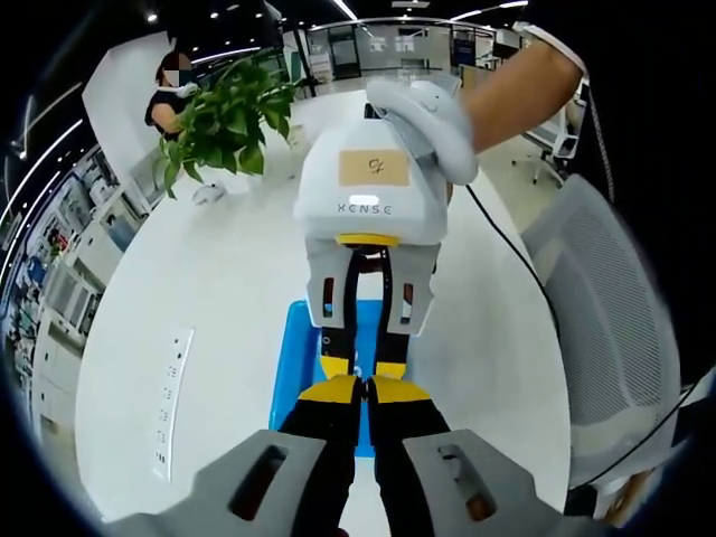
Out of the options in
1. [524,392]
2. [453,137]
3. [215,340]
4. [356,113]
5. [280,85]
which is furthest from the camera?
[356,113]

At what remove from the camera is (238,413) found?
23.8 centimetres

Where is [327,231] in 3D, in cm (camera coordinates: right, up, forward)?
(-1.4, 1.5, 9.0)

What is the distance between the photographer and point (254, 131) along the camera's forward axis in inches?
16.21

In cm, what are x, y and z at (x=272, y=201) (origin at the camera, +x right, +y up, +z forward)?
(-21.2, 15.6, 50.7)

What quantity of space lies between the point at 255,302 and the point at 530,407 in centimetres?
42.1

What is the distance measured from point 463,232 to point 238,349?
1.339ft

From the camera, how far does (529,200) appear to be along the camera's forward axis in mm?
1455

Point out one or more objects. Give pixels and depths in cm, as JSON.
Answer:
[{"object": "container", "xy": [292, 359], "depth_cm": 25.0}]

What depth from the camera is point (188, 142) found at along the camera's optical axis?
0.364m

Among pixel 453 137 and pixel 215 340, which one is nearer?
pixel 453 137

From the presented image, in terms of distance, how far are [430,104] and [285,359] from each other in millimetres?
257

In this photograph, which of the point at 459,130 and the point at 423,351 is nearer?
the point at 459,130

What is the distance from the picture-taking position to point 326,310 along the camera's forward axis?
0.162 m

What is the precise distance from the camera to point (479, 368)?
0.806 feet

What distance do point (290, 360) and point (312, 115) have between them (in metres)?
1.093

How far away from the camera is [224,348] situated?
0.298 m

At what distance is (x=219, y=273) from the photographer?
39.2 centimetres
